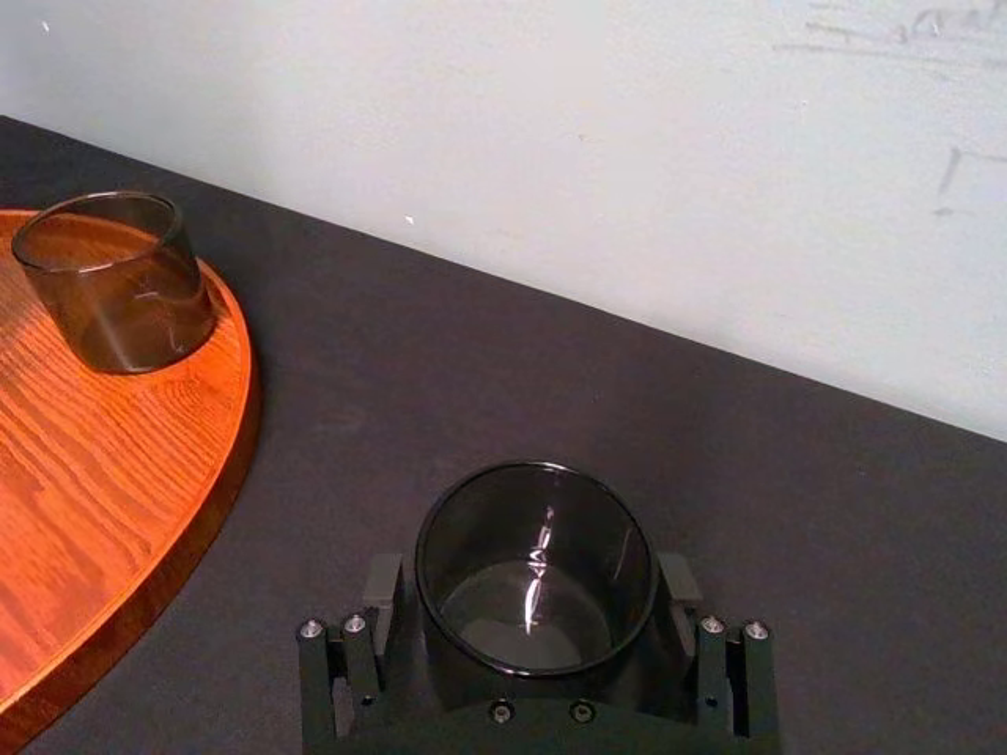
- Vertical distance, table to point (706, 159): 95 mm
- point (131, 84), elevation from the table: 56 mm
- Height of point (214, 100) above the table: 61 mm
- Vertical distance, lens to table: 210 mm
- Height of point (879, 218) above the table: 87 mm
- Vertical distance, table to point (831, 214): 83 mm
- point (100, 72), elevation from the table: 58 mm
